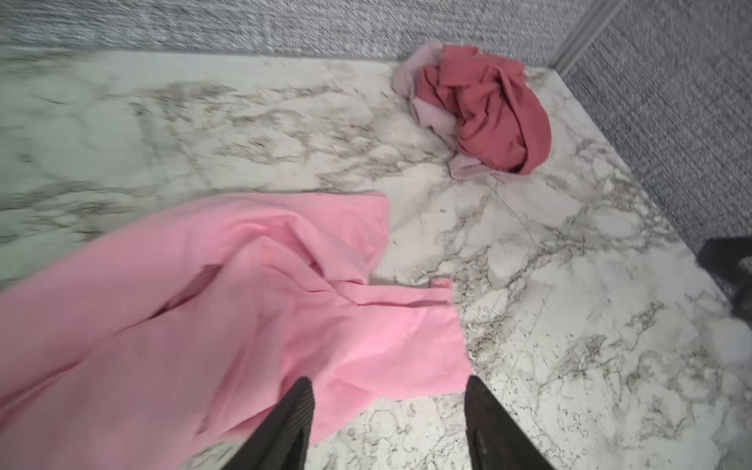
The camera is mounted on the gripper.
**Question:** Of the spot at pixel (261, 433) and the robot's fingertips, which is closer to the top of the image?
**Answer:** the robot's fingertips

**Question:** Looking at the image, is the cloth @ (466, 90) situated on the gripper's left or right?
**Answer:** right

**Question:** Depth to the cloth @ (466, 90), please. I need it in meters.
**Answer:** 0.333

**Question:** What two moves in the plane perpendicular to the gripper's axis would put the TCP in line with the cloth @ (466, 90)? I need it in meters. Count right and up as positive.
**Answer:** [0.106, 0.098]

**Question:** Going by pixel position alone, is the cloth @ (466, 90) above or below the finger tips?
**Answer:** above

